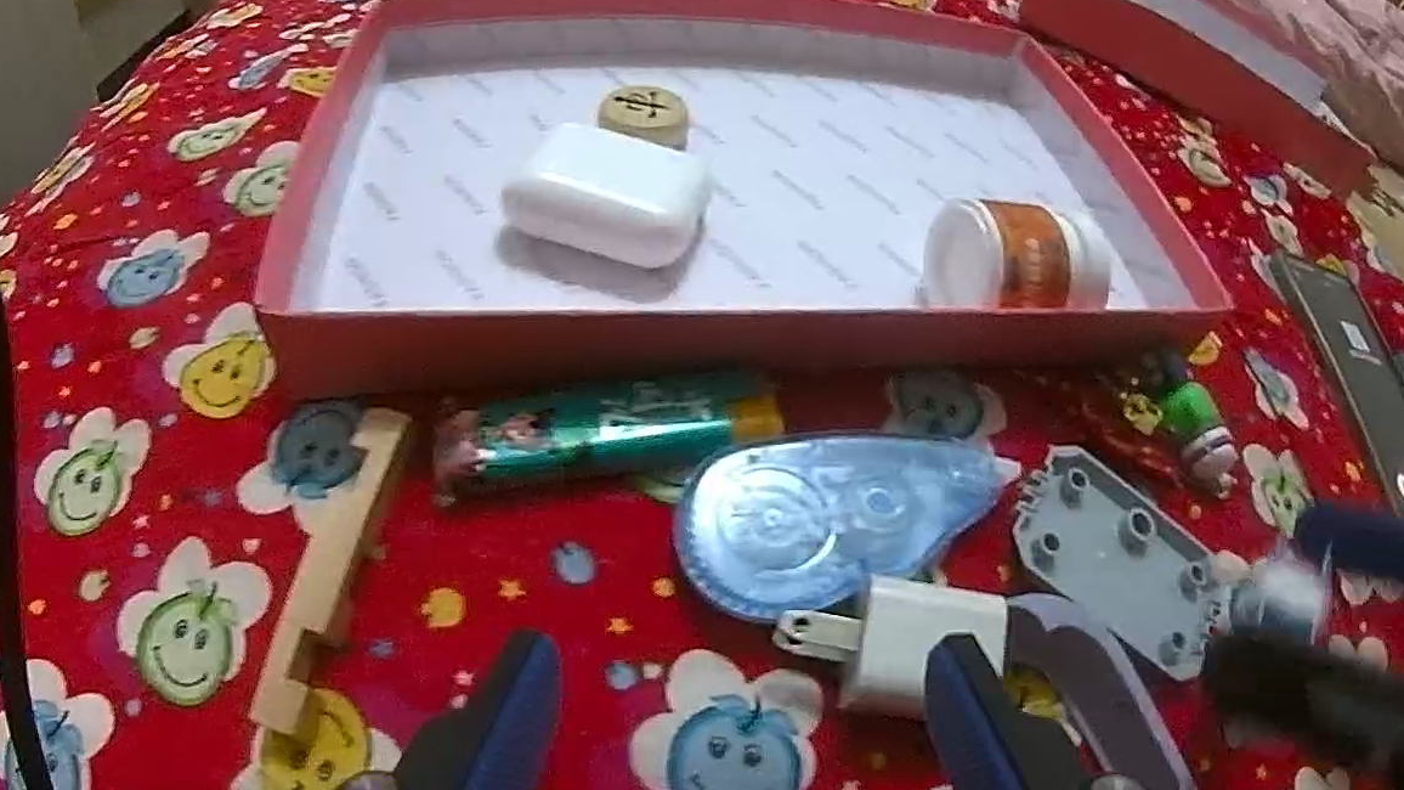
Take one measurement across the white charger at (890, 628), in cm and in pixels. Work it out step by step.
Actual size ≈ 2.6 cm
Edge pixels: (880, 712), (897, 578)
Apparent size = √((897 − 880)² + (712 − 578)²) = 135 px
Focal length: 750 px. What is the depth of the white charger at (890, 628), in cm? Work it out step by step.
Depth = focal length × actual size / apparent size = 750 × 2.6 / 135 = 14.4 cm
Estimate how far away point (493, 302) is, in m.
0.189
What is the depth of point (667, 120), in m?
0.226
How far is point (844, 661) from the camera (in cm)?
14.5
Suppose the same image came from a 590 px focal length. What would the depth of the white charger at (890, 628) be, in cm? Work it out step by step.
Depth = focal length × actual size / apparent size = 590 × 2.6 / 135 = 11.4 cm
